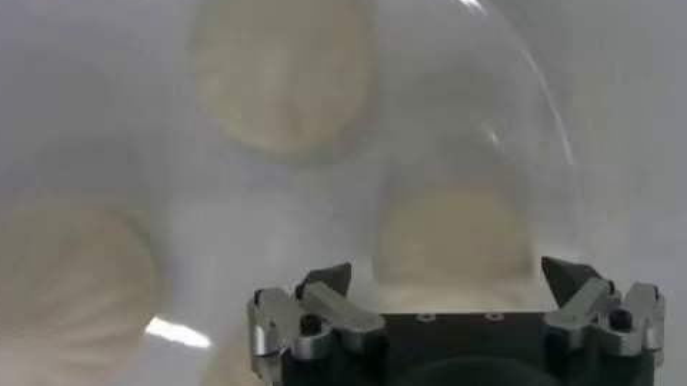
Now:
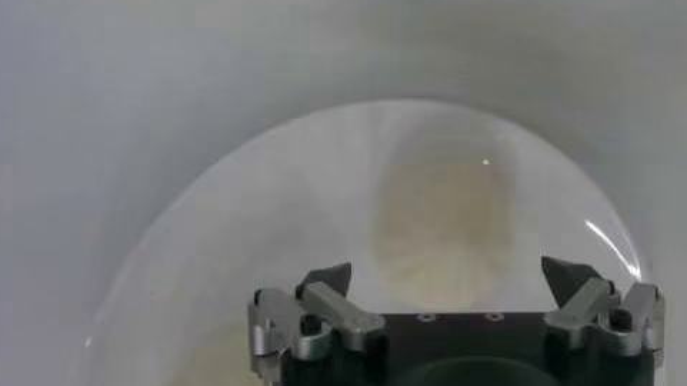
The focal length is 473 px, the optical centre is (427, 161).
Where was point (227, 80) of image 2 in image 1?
out of view
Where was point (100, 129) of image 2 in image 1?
out of view
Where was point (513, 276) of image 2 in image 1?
[387, 110]
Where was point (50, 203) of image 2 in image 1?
out of view
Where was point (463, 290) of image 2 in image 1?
[325, 131]
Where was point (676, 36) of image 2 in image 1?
out of view
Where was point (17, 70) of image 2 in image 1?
out of view
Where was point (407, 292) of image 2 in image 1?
[252, 138]
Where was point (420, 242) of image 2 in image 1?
[259, 74]
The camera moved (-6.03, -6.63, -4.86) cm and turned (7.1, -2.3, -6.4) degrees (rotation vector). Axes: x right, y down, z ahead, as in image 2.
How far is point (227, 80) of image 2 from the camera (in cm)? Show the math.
Same point in image 1: out of view, so can't triangulate
Depth ~ 25.6 cm
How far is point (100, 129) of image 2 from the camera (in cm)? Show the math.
Same point in image 1: out of view, so can't triangulate
Depth ~ 24.0 cm
